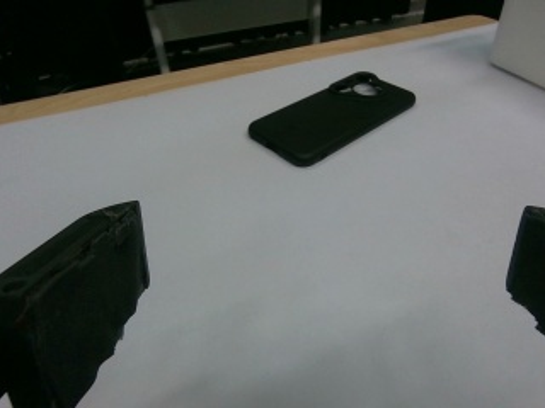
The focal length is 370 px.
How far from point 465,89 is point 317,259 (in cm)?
28.9

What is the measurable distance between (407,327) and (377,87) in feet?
0.876

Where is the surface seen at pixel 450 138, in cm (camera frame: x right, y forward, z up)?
(15.9, 32.0, 5.8)

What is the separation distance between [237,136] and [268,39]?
2.056m

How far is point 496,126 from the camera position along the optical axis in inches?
13.03

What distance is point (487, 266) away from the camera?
0.217 metres

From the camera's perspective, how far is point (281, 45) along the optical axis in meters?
2.132

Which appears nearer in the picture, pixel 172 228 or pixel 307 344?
pixel 307 344

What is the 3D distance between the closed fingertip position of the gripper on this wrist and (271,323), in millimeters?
103

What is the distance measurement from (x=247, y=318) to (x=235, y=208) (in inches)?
3.51

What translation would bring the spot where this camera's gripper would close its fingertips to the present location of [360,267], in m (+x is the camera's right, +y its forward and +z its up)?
(0.037, 0.109, -0.031)

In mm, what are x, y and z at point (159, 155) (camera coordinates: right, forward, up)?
(-95, 319, 41)

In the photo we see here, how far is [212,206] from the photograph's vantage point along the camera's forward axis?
26.9 cm

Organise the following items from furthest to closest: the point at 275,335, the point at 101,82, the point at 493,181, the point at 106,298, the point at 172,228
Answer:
the point at 101,82, the point at 493,181, the point at 172,228, the point at 275,335, the point at 106,298

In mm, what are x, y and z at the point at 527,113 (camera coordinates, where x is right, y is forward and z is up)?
(250, 347, 90)

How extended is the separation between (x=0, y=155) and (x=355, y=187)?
0.993ft

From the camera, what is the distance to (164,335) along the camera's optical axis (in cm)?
19.7

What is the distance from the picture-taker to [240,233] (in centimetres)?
24.8

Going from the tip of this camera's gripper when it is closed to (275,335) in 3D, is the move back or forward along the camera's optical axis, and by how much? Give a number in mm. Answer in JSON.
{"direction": "forward", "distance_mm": 80}

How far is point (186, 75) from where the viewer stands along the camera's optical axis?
0.485 metres

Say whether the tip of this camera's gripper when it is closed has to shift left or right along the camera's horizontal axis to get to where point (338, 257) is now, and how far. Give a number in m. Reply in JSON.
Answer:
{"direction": "right", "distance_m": 0.025}

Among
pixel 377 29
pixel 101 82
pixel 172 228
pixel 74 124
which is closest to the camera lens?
pixel 172 228

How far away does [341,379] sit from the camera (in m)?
0.174

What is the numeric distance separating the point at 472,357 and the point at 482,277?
5.4cm

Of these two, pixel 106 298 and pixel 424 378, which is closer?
pixel 106 298

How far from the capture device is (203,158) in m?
0.313

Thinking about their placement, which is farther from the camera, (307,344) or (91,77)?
(91,77)
